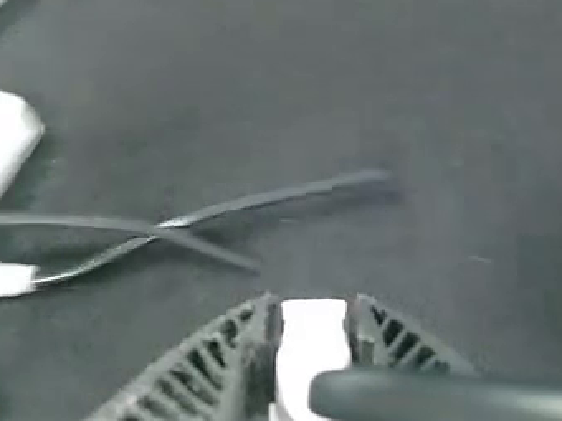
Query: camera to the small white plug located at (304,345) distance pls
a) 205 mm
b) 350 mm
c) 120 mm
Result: c
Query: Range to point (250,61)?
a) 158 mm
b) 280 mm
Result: b
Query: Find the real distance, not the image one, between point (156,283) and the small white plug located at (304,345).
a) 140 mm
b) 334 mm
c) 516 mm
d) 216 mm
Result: a
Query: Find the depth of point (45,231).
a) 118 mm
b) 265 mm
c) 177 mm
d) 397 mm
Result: b
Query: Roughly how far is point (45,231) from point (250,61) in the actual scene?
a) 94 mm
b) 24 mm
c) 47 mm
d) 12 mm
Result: a
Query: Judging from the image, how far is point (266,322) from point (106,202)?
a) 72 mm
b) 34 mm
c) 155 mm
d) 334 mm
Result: c
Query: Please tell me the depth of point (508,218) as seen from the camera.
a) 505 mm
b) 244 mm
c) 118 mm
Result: b
